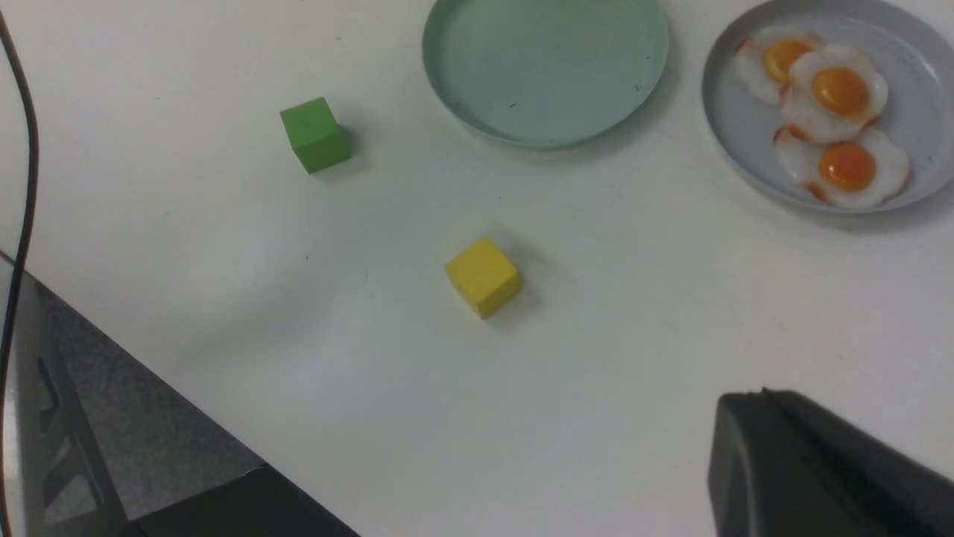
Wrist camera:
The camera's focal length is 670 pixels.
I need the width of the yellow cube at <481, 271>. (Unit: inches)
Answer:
About 1.5 in.
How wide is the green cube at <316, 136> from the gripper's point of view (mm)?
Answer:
Around 37 mm, I'd say.
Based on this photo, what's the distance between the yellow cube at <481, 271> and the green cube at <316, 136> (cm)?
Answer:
16.1 cm or so.
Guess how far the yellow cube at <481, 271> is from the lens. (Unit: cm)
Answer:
The depth is 44.4 cm.
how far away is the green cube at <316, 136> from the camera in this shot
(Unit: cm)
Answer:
48.9 cm or so.
